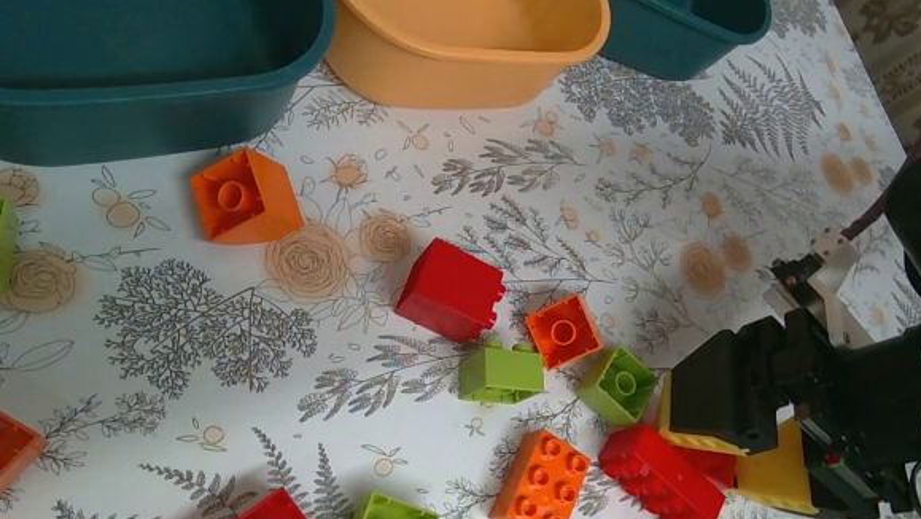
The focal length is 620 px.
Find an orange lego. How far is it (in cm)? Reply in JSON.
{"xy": [538, 497], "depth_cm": 29.5}
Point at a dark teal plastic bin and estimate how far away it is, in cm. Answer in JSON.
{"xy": [680, 11], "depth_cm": 37.8}
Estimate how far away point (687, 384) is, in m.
0.315
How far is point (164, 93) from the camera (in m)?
0.218
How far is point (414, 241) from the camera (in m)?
0.325
